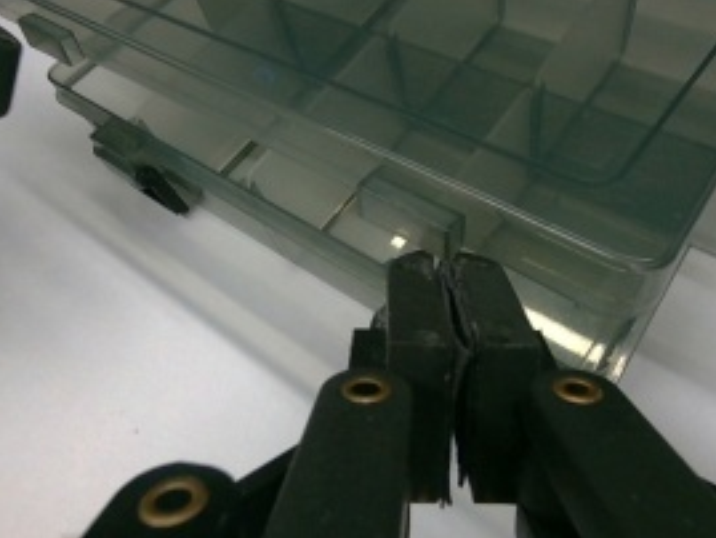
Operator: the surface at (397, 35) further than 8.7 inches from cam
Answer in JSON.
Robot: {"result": false}
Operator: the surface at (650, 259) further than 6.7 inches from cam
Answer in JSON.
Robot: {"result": false}
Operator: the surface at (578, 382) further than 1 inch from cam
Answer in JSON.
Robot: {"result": true}
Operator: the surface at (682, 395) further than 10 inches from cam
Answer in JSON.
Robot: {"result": false}
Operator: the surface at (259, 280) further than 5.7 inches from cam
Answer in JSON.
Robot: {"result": true}
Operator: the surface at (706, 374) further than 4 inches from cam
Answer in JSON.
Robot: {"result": true}
